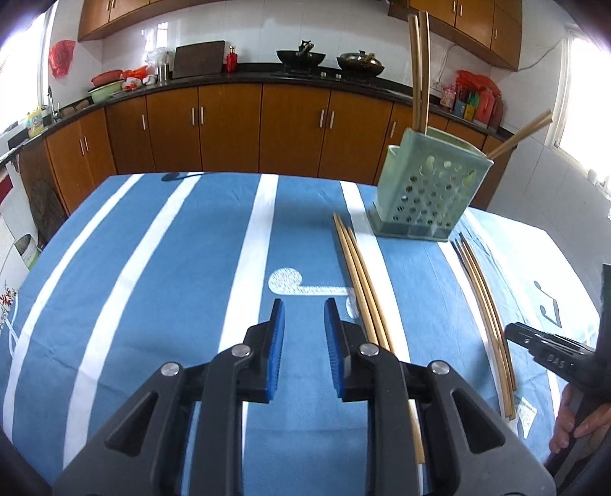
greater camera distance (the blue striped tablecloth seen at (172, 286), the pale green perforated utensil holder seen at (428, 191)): the pale green perforated utensil holder
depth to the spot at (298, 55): 1.026 m
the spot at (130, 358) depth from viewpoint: 0.138 m
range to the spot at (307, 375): 0.160 m
